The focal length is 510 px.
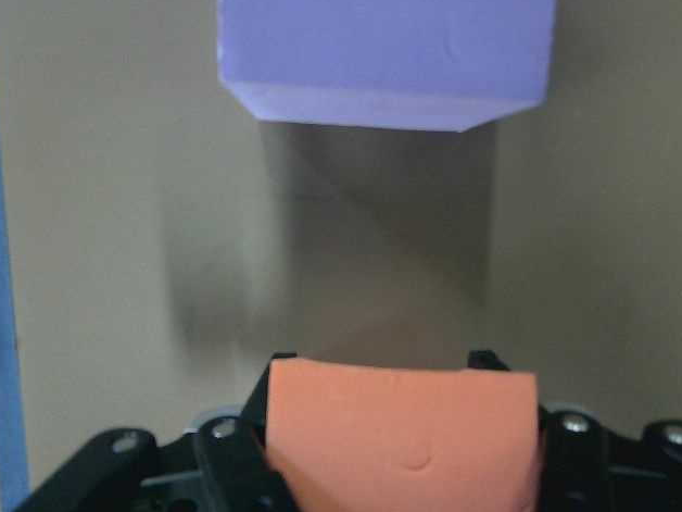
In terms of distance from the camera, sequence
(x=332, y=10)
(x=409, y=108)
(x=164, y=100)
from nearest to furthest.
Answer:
(x=332, y=10), (x=409, y=108), (x=164, y=100)

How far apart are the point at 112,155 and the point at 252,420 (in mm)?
96

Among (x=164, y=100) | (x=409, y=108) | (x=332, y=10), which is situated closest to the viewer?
(x=332, y=10)

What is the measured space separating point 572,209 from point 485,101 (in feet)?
0.255

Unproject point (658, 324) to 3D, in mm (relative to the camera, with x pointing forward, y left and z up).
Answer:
(166, -105, -23)

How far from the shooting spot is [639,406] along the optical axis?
16.9cm

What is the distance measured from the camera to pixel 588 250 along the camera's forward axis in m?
0.162

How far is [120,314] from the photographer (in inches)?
6.41

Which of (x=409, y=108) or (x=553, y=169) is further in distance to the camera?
(x=553, y=169)

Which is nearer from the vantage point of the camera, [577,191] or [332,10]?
[332,10]

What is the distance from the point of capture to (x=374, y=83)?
9.6cm

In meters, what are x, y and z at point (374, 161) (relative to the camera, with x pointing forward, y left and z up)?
(0.158, -0.010, 0.029)

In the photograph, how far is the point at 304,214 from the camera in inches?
6.29

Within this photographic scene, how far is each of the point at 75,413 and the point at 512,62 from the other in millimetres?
164

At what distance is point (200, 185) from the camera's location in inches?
6.23

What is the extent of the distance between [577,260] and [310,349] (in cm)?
9.1

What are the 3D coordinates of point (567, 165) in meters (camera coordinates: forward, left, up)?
(0.159, -0.071, 0.028)

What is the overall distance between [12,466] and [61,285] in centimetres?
6.4

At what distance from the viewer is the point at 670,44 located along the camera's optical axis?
15.4 centimetres

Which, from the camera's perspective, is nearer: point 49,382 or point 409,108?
point 409,108

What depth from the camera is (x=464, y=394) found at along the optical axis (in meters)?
0.115

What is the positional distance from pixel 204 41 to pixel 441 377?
4.65 inches

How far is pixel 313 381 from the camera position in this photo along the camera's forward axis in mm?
113
